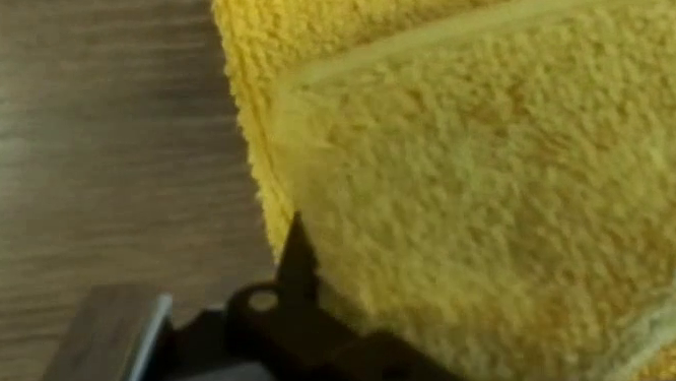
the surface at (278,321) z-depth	4.4 in
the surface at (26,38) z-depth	6.3 in
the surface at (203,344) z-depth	4.5 in
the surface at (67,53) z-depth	6.3 in
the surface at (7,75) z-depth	6.4 in
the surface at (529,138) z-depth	5.4 in
